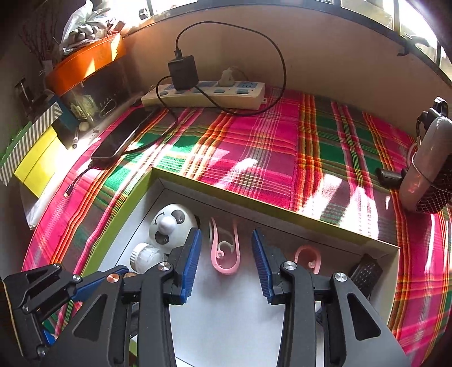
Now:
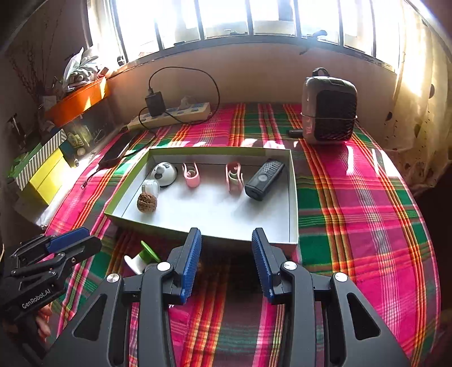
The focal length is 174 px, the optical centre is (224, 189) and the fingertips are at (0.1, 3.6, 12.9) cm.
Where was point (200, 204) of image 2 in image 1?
[233, 320]
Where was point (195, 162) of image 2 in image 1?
[235, 219]
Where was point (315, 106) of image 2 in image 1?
[440, 168]
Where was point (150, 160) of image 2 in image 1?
[156, 185]
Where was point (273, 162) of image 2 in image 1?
[370, 265]
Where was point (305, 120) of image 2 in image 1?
[413, 174]
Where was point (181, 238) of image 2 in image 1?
out of view
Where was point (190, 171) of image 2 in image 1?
[224, 247]
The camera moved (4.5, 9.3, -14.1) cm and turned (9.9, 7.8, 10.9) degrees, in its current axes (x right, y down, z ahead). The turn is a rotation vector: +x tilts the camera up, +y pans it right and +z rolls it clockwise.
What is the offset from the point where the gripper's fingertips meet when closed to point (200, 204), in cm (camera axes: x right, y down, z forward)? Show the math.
Match in image 1: (233, 320)
Lens distortion: too large to triangulate
Depth ≈ 23.1 cm
Right of the camera = (x − centre x) × depth / focal length = (200 − 224) × 23.1 / 174 = -3.2 cm
Down from the camera = (y − centre y) × depth / focal length = (204 − 189) × 23.1 / 174 = 2.0 cm
Offset = (right, down, depth) − fingertips = (-3.2, 2.0, 23.1) − (0.1, 3.6, 12.9) = (-3.3, -1.6, 10.2) cm
If I closed now, would that point be between the fingertips? no
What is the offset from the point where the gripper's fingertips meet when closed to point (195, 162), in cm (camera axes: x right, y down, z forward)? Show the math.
Match in image 1: (235, 219)
Lens distortion: small
With the camera's turn undone = (235, 219) rotated by (-9.9, -7.8, -10.9) degrees = (220, 251)
Parallax in y = 251 − 162 = 89 px
Pixels from centre = 251 − 189 = 62 px
Depth = (focal length × move down − pixels from centre × move ahead) / parallax = (174 × 9.3 − 62 × (-14.1)) / 89 = (1618.2 − (-874.2)) / 89 = 2492.4 / 89 = 28.0 cm
Right of the camera = (x − centre x) × depth / focal length = (195 − 224) × 28.0 / 174 = -4.7 cm
Down from the camera = (y − centre y) × depth / focal length = (162 − 189) × 28.0 / 174 = -4.3 cm
Offset = (right, down, depth) − fingertips = (-4.7, -4.3, 28.0) − (0.1, 3.6, 12.9) = (-4.8, -7.9, 15.1) cm
If I closed now, would that point be between the fingertips? no
